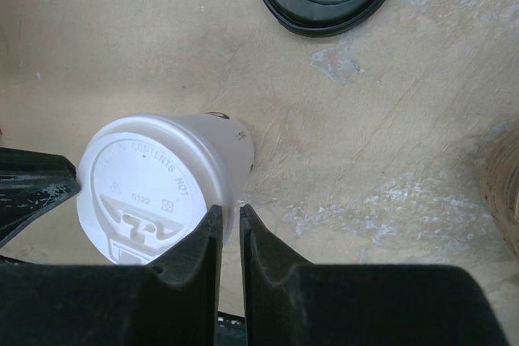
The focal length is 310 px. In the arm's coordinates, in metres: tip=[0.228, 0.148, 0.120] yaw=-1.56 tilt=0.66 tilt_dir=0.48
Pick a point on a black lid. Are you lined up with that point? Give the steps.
Black lid: pixel (316, 18)
Going straight down, the gripper lands at: (278, 154)
Gap right in the picture ≈ 0.025 m
Gap up in the picture ≈ 0.094 m
Picture right, in the arm's axes = (cos(yaw), sin(yaw)) = (cos(-1.56), sin(-1.56)) = (0.011, -1.000)
Picture up, in the arm's axes = (-sin(yaw), cos(yaw)) = (1.000, 0.011)
Move = gap right * picture right + gap up * picture up = 0.025 * (0.011, -1.000) + 0.094 * (1.000, 0.011) = (0.094, -0.024) m
Target = tip + move = (0.228, 0.148) + (0.094, -0.024) = (0.322, 0.124) m
Distance to move = sqrt(0.094^2 + (-0.024)^2) = 0.097 m
Lined up (within 0.02 m)? 0.097 >= 0.02, so no
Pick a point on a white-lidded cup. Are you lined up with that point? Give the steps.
White-lidded cup: pixel (165, 165)
Going straight down, the gripper lands at: (278, 154)
Gap right in the picture ≈ -0.029 m
Gap up in the picture ≈ 0.021 m (as if seen from straight overhead; perspective puts the point's pixel below the landing spot)
Picture right, in the arm's axes = (cos(yaw), sin(yaw)) = (cos(-1.56), sin(-1.56)) = (0.011, -1.000)
Picture up, in the arm's axes = (-sin(yaw), cos(yaw)) = (1.000, 0.011)
Move = gap right * picture right + gap up * picture up = -0.029 * (0.011, -1.000) + 0.021 * (1.000, 0.011) = (0.021, 0.029) m
Target = tip + move = (0.228, 0.148) + (0.021, 0.029) = (0.249, 0.177) m
Distance to move = sqrt(0.021^2 + 0.029^2) = 0.036 m
Lined up (within 0.02 m)? 0.036 >= 0.02, so no
